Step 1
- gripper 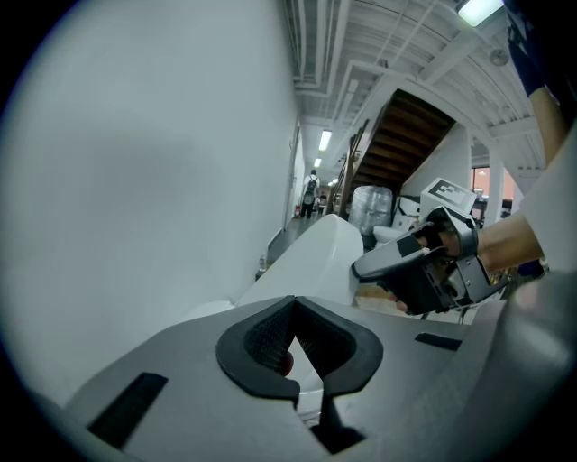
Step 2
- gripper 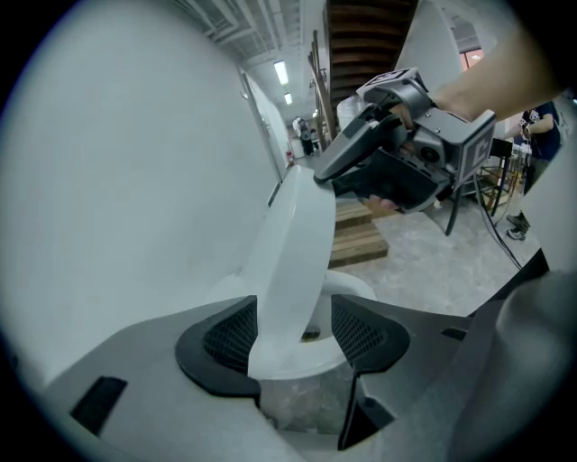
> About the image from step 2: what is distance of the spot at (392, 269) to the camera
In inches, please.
33.2 in
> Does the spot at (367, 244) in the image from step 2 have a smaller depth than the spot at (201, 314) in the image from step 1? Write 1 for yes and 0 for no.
0
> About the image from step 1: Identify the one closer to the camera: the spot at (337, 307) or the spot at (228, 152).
the spot at (337, 307)
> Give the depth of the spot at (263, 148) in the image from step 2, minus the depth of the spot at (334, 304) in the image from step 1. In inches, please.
68.9 in
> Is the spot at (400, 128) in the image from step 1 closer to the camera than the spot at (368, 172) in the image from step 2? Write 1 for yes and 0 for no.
0
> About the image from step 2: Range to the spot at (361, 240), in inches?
40.9 in
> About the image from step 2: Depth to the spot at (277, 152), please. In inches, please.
94.9 in
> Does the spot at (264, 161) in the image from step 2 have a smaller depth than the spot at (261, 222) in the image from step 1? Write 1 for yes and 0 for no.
0
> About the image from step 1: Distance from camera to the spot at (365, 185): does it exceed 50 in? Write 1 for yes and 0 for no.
1
